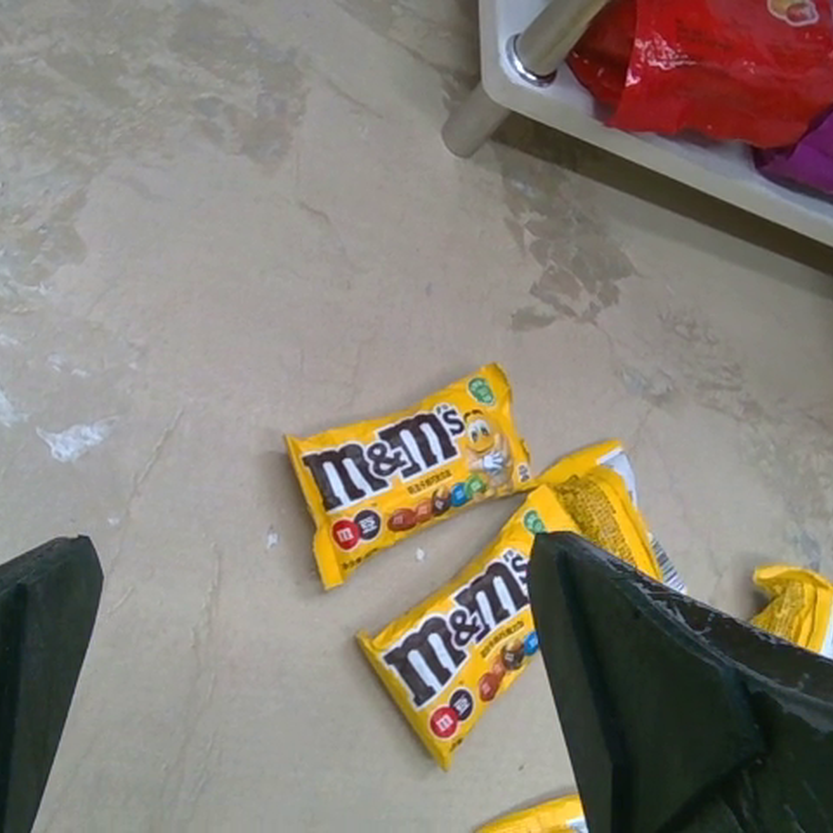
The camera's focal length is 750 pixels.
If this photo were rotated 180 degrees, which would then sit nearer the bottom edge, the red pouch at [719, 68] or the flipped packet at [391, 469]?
the red pouch

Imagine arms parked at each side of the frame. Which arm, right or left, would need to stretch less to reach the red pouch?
right

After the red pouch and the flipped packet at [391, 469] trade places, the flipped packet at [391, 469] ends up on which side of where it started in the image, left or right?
right

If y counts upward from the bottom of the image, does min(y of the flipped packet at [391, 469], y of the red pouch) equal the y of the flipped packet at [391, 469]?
yes

